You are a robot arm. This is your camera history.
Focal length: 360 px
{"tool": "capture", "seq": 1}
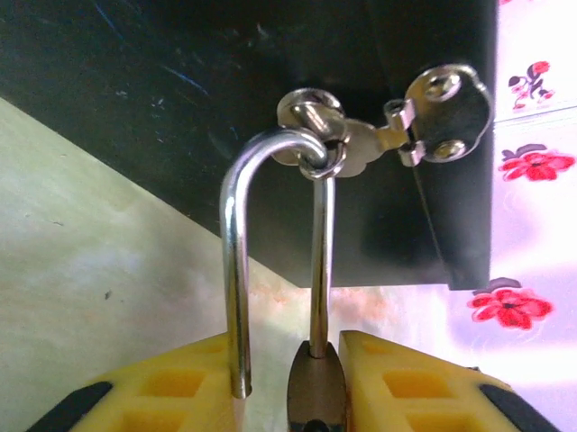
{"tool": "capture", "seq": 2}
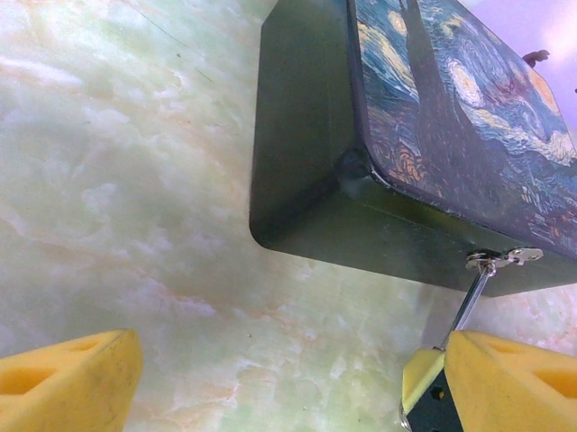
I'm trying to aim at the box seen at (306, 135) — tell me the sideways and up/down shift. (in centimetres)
0.5 to the right; 2.7 up
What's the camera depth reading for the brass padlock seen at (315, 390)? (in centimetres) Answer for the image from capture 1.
7.1
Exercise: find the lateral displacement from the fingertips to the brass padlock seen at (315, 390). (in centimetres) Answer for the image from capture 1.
0.5 to the right
